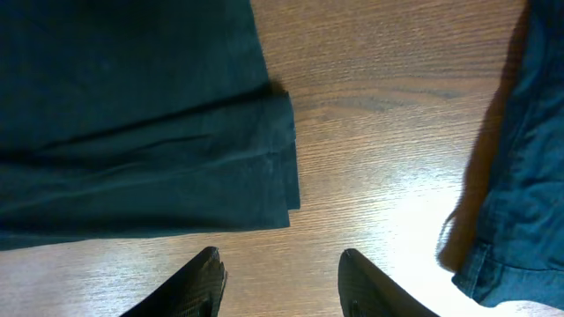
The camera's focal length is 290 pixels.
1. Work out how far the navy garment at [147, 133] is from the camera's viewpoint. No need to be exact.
The navy garment at [147, 133] sits about 23 cm away.
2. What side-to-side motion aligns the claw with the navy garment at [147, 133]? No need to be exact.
I'd say 11 cm to the left.
